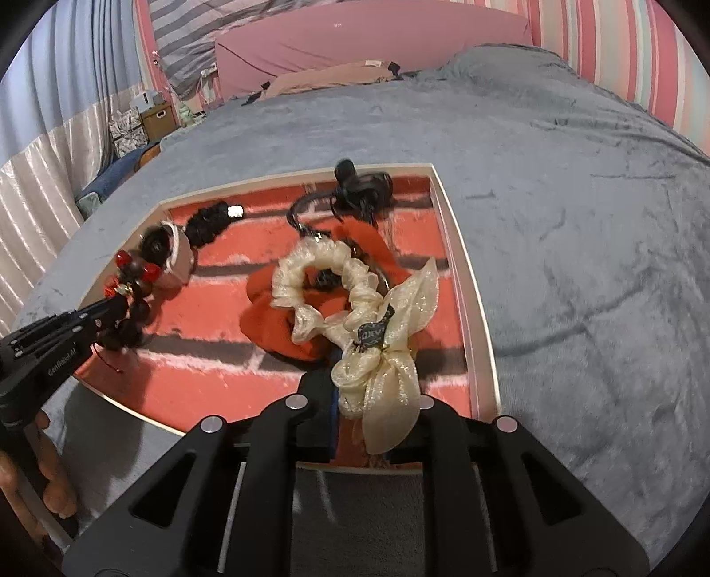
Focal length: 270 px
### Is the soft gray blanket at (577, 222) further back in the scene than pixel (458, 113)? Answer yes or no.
no

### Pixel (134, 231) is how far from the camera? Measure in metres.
0.240 m or so.

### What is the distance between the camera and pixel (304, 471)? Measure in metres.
It's roughly 0.105 m from the lens.

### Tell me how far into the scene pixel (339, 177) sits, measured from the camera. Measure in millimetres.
Close to 225 mm.

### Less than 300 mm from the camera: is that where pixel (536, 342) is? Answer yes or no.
yes

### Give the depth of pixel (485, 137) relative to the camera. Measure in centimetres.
Its depth is about 38.1 cm.

